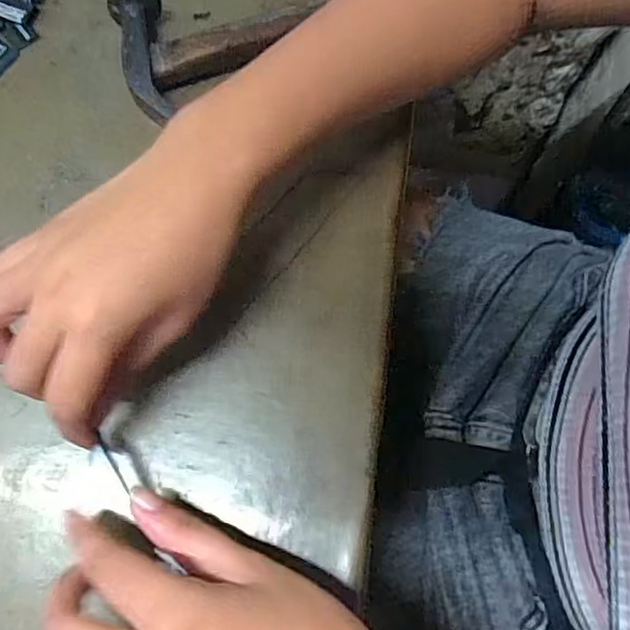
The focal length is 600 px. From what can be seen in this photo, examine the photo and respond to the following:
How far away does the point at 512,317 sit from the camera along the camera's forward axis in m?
0.45

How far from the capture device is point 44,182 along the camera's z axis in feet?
1.09

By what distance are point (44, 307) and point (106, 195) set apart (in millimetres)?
53

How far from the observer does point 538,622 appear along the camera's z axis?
382 mm

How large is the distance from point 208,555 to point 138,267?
0.374ft

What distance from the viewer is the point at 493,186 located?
858 mm

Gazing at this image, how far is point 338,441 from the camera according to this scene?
0.30 meters

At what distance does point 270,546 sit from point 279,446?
0.145ft

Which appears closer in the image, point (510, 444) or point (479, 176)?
point (510, 444)

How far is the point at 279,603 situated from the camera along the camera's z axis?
0.711 feet

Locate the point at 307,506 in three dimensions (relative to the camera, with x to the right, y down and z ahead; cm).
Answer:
(-0.5, 8.7, 28.6)

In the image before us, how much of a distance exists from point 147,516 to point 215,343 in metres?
0.09

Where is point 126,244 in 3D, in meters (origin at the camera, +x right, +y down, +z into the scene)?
(-0.072, -0.027, 0.221)

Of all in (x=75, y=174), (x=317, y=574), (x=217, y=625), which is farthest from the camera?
(x=75, y=174)

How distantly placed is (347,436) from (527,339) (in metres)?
0.19

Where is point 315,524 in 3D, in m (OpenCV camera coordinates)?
(-0.002, 0.094, 0.283)

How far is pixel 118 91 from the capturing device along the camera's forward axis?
13.82 inches

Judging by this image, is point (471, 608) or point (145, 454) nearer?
point (145, 454)

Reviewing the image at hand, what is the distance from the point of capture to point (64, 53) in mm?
360

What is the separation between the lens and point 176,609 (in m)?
0.20

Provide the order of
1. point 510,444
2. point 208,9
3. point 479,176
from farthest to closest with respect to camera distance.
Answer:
point 479,176, point 510,444, point 208,9

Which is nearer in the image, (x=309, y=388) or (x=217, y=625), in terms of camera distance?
(x=217, y=625)

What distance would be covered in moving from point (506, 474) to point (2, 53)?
0.42 meters
